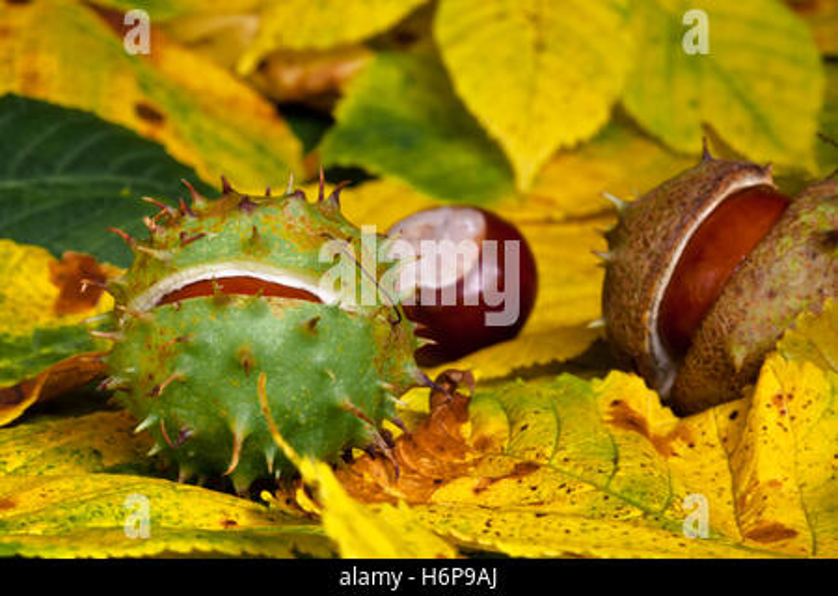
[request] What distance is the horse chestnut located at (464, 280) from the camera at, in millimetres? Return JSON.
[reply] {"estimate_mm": 320}
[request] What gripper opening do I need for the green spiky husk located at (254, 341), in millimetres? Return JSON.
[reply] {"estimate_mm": 49}
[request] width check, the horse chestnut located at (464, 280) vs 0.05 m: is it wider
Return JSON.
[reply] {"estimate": false}
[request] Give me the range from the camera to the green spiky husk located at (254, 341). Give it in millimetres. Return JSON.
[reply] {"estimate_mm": 245}
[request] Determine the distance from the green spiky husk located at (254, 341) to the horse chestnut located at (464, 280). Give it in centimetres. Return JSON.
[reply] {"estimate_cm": 8.3}
